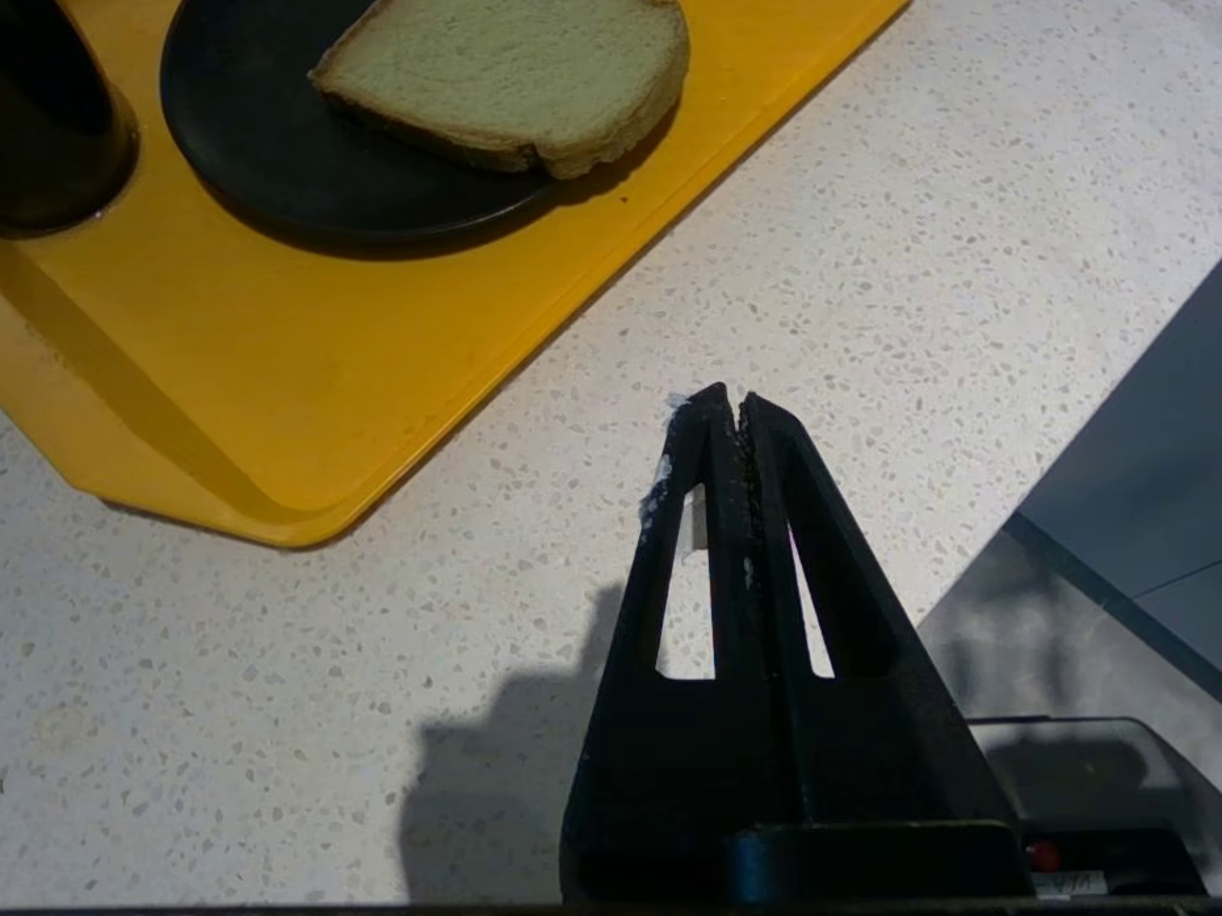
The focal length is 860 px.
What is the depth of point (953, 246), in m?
0.344
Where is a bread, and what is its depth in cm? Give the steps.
Position in the image: (512, 67)
Edges: (310, 74), (683, 74)
Apparent size = 683 − 310 = 373 px
Actual size ≈ 15.1 cm
Depth = focal length × actual size ÷ apparent size = 860 × 15.1 ÷ 373 = 34.8 cm
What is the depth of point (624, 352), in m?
0.325
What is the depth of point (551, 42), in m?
0.345
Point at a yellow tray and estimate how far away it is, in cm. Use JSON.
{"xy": [231, 373], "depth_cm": 32.3}
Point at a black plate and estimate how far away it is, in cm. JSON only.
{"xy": [331, 185], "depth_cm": 33.6}
